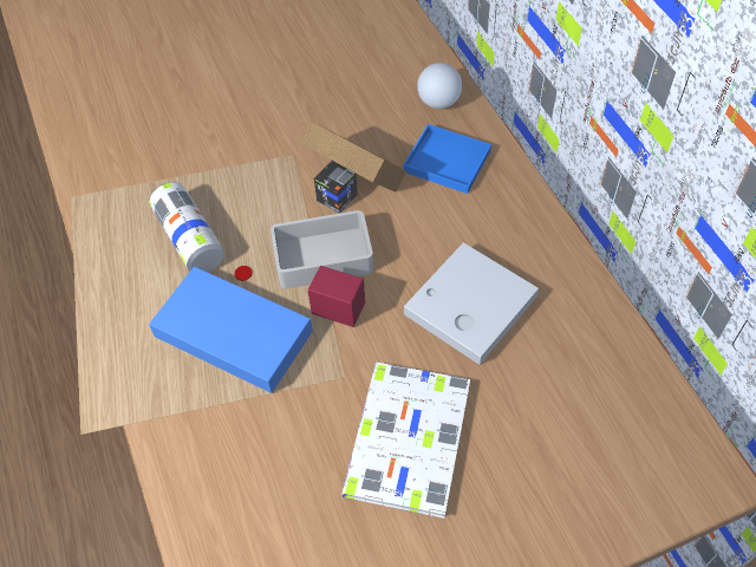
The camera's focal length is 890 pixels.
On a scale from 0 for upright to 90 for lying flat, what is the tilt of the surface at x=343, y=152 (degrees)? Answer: about 54 deg
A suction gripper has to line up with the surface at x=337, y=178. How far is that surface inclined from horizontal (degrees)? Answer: about 1 deg
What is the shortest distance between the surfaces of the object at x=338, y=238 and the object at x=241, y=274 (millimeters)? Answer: about 34 millimetres
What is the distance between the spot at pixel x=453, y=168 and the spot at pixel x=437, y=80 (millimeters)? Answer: about 132 millimetres
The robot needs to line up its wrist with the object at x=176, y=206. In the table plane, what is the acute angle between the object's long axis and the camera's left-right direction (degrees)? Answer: about 59 deg
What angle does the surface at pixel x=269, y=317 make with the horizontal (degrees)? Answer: about 0 deg
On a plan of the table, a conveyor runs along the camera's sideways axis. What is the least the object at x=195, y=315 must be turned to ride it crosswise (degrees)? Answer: about 59 deg
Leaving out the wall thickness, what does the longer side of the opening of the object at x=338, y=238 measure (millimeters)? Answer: about 117 millimetres
